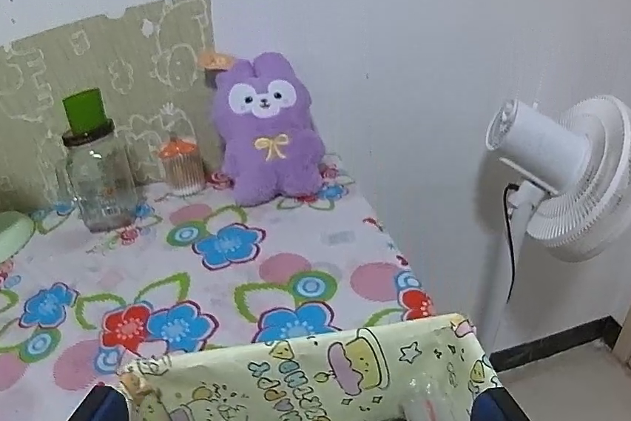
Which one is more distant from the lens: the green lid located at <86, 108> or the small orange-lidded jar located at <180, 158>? small orange-lidded jar
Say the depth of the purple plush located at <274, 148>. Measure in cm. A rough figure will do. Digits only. 57
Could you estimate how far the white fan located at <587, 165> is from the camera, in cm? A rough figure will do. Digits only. 58
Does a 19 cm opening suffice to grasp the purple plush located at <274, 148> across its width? yes
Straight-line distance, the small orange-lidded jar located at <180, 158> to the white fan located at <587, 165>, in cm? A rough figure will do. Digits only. 60
